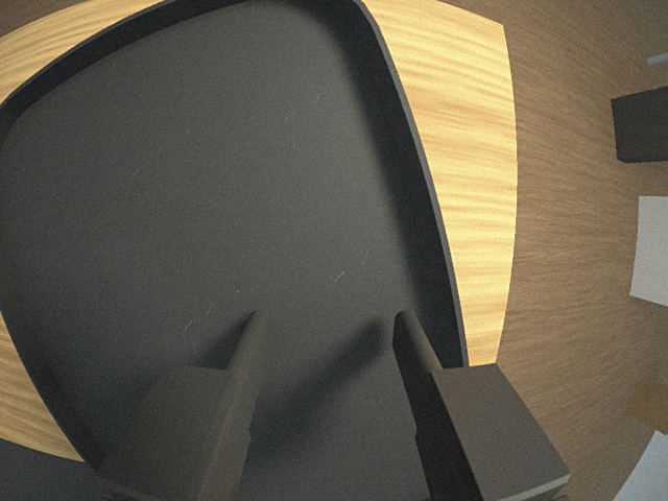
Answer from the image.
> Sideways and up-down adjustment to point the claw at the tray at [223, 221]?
3.8 centimeters left and 3.9 centimeters up
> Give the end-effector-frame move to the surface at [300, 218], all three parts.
1.1 centimeters left, 3.9 centimeters up and 1.1 centimeters forward
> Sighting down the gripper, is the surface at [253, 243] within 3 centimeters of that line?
no
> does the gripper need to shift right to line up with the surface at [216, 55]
no
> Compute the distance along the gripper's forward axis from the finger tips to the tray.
0.6 centimeters
